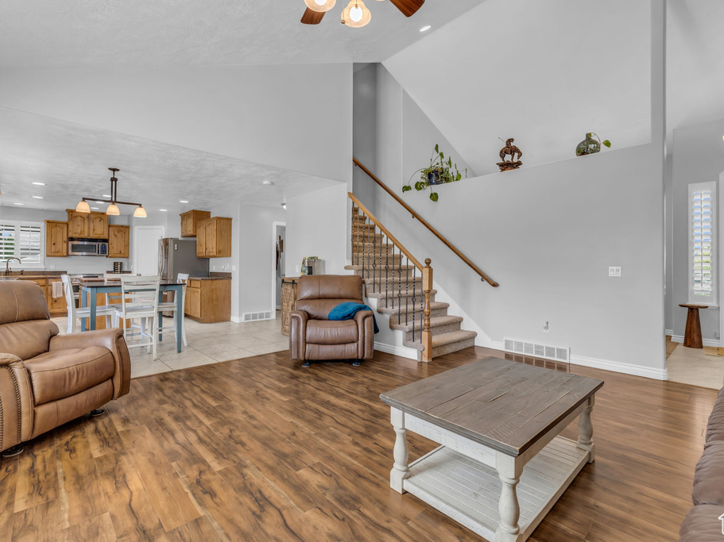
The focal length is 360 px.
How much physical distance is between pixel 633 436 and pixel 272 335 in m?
4.63

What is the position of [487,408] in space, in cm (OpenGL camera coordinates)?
(61, -67, -177)

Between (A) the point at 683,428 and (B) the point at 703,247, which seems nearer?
(A) the point at 683,428

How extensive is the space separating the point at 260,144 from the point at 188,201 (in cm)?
328

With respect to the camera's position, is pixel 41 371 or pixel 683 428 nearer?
pixel 41 371

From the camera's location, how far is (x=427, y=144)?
6.28 meters

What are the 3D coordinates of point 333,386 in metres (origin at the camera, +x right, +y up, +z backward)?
(-0.28, -1.11, -3.44)

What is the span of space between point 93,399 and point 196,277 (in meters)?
5.49

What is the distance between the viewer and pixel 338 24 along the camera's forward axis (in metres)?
3.72

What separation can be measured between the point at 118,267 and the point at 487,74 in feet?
27.1

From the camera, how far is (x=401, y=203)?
6.03 meters

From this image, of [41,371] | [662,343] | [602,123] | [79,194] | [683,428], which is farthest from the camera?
[79,194]

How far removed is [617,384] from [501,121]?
3868 mm

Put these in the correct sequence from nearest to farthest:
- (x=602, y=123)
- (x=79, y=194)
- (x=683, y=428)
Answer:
1. (x=683, y=428)
2. (x=602, y=123)
3. (x=79, y=194)

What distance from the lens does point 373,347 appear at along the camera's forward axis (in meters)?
4.51

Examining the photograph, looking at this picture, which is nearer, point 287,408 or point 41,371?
point 41,371

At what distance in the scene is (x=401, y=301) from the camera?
17.1 ft

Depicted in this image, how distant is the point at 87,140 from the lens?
11.4ft

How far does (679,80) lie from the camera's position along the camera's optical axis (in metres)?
4.63

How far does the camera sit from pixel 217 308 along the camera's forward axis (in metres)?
7.06

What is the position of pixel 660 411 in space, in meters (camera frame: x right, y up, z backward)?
(2.33, -1.11, -2.92)

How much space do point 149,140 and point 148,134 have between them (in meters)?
0.05

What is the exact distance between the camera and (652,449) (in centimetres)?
232
